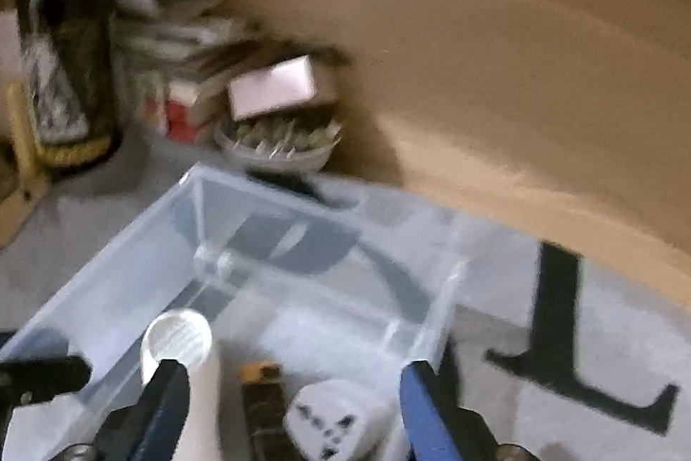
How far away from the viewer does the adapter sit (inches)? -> 7.2 inches, roughly.
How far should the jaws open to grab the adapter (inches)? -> It's about 1.7 inches across.
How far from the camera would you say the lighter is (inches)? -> It's roughly 7.7 inches from the lens.
